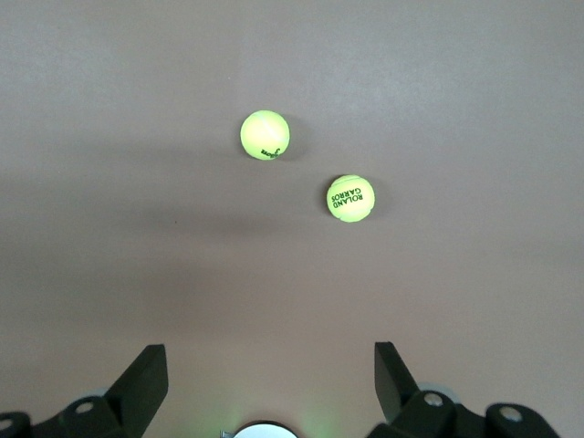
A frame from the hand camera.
Query: So the gripper opens to 0.1 m. Is the printed ball at x=349, y=198 too wide for it? Answer yes or no.
Result: no
Query: What is the camera-frame offset (left/right, up/down, forward/back) of the printed ball at x=349, y=198 relative to the plain ball at x=265, y=134?
Result: right 0.115 m; down 0.083 m; forward 0.020 m
